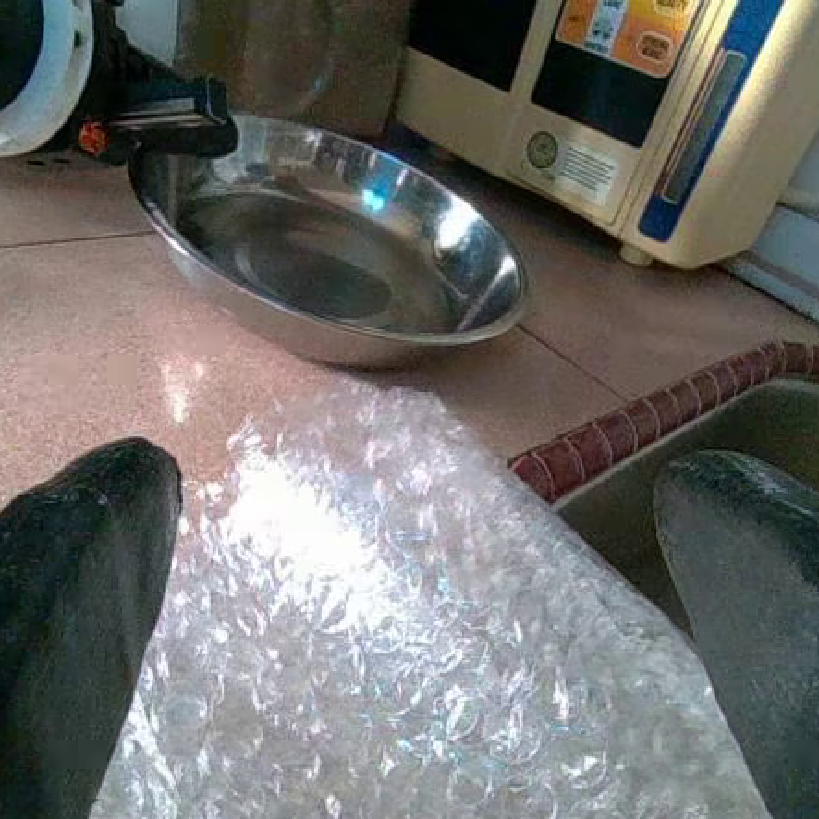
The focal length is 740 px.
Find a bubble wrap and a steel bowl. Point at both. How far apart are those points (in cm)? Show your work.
Bubble wrap: pixel (403, 684), depth ~ 12.9 cm
Steel bowl: pixel (333, 248), depth ~ 33.7 cm
Gap in the image plane ~ 12.9 cm
Depth gap = 33.7 - 12.9 = 20.8 cm
Distance = sqrt(gap in the image plane**2 + depth gap**2) = sqrt(12.9**2 + 20.8**2) = 24.5 cm
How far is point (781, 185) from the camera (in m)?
0.41
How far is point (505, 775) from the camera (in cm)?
11.9
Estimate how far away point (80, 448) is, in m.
0.20
